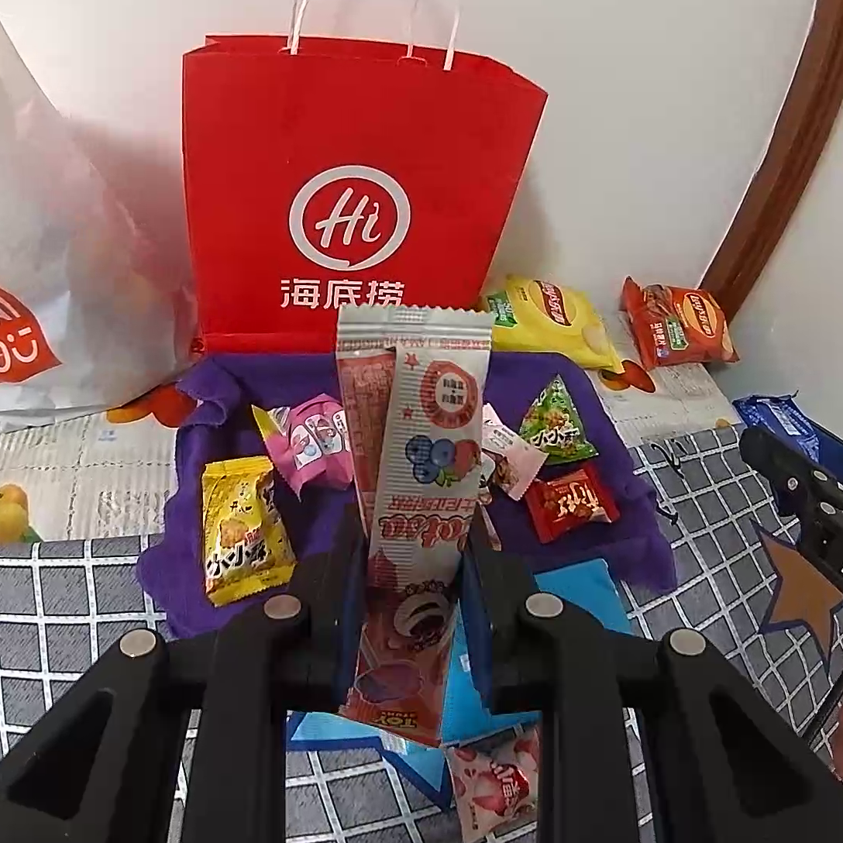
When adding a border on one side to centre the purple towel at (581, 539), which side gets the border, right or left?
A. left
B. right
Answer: B
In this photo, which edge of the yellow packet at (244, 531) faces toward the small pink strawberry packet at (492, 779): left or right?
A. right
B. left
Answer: A
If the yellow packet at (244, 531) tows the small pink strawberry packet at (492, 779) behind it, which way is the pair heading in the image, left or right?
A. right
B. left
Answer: B
